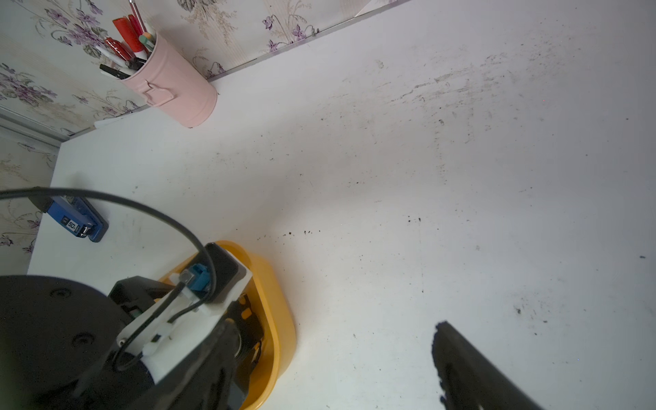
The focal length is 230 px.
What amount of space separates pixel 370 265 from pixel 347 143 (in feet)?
0.531

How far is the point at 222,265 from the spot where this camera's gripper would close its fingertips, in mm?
120

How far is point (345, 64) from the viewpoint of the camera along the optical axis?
0.373 metres

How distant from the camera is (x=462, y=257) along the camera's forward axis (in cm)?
25.2

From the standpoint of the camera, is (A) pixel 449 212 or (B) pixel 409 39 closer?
(A) pixel 449 212

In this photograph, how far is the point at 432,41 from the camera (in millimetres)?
338

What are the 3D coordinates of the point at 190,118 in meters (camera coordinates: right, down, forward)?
(-0.254, -0.145, 0.417)

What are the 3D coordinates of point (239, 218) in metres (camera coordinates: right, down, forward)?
(-0.138, 0.020, 0.350)

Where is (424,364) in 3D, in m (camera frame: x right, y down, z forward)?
(0.096, 0.153, 0.236)

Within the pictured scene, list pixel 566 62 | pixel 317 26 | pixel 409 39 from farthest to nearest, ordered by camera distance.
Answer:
pixel 317 26 > pixel 409 39 > pixel 566 62

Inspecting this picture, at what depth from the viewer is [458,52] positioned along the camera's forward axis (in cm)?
32.1

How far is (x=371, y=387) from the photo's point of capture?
0.799 ft

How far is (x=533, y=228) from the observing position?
0.241 metres

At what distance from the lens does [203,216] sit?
0.371 meters

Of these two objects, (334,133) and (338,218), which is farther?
(334,133)

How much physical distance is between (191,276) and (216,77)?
44.8 cm

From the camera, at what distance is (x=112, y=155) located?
48.7 cm

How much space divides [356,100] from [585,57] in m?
0.274

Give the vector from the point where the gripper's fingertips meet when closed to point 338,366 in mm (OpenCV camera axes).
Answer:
(8, 119, 162)

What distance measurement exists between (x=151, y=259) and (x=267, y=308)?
27.8 cm

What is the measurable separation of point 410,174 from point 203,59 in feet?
1.488

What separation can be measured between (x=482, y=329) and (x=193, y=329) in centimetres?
26.3

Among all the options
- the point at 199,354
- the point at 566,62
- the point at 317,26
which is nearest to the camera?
the point at 199,354

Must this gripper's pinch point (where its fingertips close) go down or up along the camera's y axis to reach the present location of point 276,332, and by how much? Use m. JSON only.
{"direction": "down", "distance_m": 0.064}

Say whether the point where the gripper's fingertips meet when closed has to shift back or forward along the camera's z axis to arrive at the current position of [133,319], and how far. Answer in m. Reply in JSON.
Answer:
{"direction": "forward", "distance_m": 0.079}

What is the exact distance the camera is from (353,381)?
249mm

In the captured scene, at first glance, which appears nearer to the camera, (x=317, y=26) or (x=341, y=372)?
(x=341, y=372)
